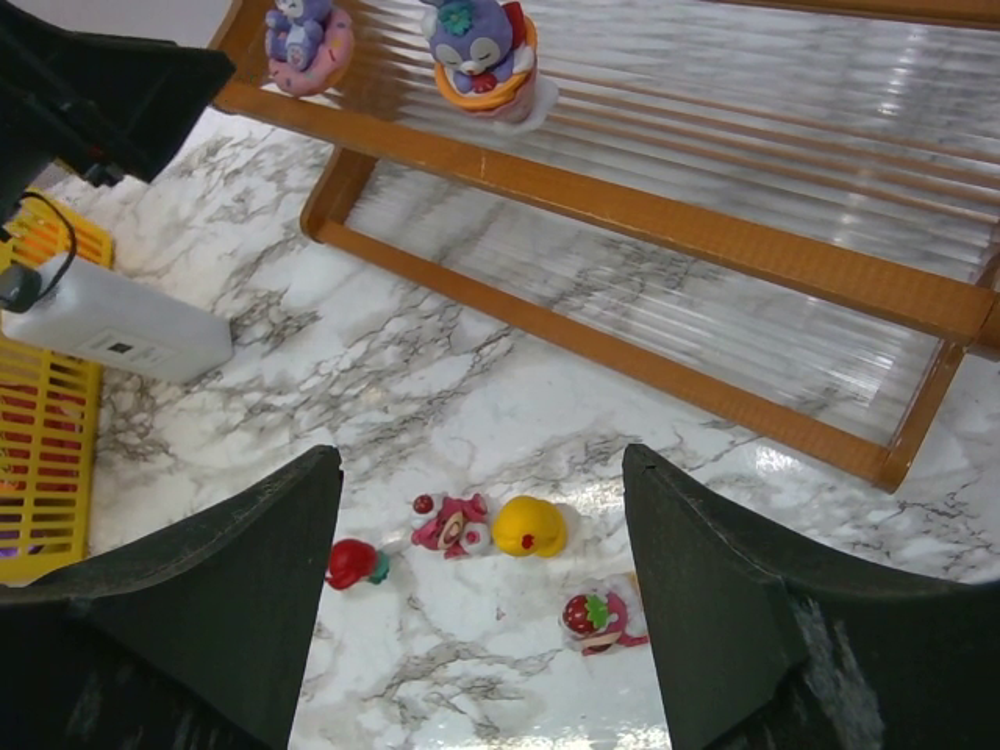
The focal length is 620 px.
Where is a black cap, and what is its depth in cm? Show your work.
Position in the image: (19, 282)
Edge pixels: (21, 264), (21, 311)
Size in pixels = 311 - 264 = 47 px
Real size ≈ 3.4 cm
Distance = focal length · real size / size in pixels = 620 · 3.4 / 47 = 44.9 cm
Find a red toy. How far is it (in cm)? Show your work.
Position in the image: (355, 561)
Edge pixels: (357, 539), (357, 582)
Size in pixels = 582 - 539 = 43 px
Real size ≈ 2.9 cm
Distance = focal length · real size / size in pixels = 620 · 2.9 / 43 = 41.8 cm
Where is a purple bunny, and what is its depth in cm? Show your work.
Position in the image: (474, 35)
Edge pixels: (430, 46), (517, 46)
Size in pixels = 517 - 430 = 87 px
Real size ≈ 3.9 cm
Distance = focal length · real size / size in pixels = 620 · 3.9 / 87 = 27.8 cm
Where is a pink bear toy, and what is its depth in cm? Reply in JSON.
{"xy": [449, 524], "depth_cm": 40.4}
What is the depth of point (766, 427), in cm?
35.9
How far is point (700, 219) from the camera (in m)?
0.27
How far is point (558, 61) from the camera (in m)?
0.52
